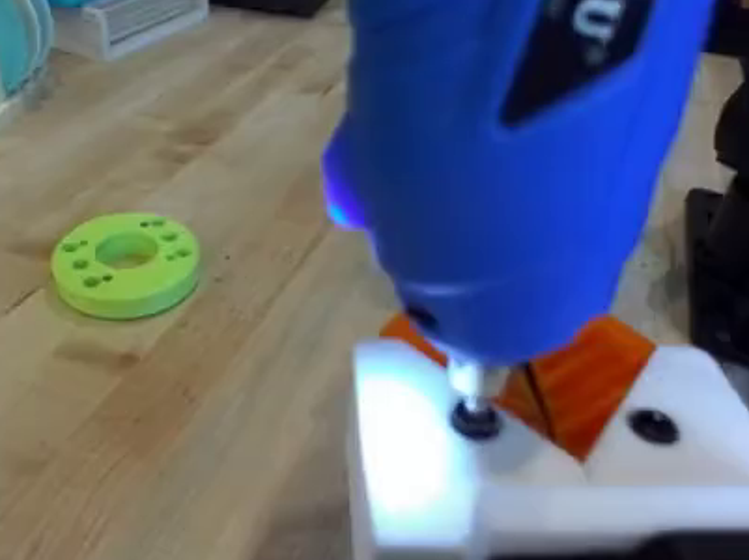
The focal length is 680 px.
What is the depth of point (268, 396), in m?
0.365
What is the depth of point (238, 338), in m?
0.398
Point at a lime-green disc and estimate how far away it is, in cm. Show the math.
Position in the image: (129, 256)
Edges: (53, 266), (198, 266)
Size in the image = 198 − 53 = 145 px
Real size ≈ 8.7 cm
Distance from the camera = focal length × real size / size in the image = 680 × 8.7 / 145 = 40.8 cm
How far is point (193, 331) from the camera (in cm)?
40.1
